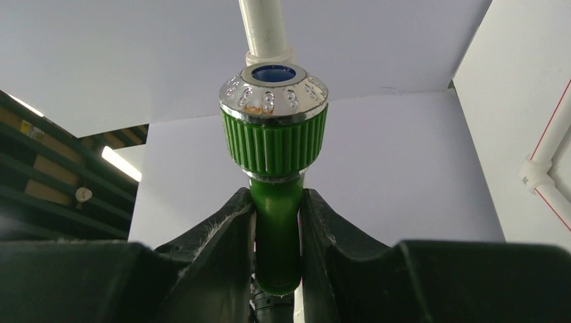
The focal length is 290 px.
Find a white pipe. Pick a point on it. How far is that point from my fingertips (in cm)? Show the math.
Where the fingertips would meet: at (278, 195), depth ≈ 14.9 cm
White pipe: at (262, 17), depth ≈ 16.3 cm
Ahead = object depth − fingertip depth = 16.3 − 14.9 = 1.4 cm
Right of the fingertips ≈ -0.9 cm
Down from the fingertips ≈ -9.9 cm
Total distance = √(ahead² + right² + down²) = √(1.4² + (-0.9)² + (-9.9)²) = 10.0 cm
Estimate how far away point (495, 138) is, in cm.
59.2
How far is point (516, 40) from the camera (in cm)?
50.1
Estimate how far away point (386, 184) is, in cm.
73.7
